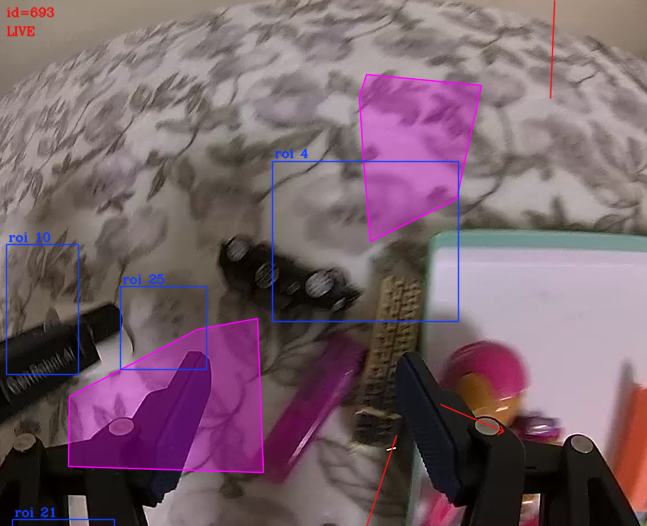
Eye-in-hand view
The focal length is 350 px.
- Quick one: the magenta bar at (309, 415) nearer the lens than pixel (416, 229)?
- yep
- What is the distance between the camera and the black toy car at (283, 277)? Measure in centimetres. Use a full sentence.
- The scene depth at the black toy car at (283, 277) is 15.9 cm.
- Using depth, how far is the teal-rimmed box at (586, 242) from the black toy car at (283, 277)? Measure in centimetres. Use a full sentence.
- The distance from the teal-rimmed box at (586, 242) to the black toy car at (283, 277) is 15.9 cm.
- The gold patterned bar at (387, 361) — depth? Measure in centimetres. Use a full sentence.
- The distance from the camera to the gold patterned bar at (387, 361) is 15.2 cm.
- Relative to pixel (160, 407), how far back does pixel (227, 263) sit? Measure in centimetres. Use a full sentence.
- Seen from the camera, pixel (227, 263) lies further off than pixel (160, 407) by about 9.0 cm.
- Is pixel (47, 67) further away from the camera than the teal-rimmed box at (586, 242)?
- yep
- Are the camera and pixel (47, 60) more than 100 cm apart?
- nope
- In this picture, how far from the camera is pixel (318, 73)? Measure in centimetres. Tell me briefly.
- The camera sees pixel (318, 73) at a depth of 25.4 cm.
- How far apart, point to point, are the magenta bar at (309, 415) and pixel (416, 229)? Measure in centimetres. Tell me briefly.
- Straight-line distance, the magenta bar at (309, 415) to pixel (416, 229): 11.3 cm.
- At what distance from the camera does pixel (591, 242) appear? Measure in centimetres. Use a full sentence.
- As far as I can tell, pixel (591, 242) is 14.6 cm from the camera.
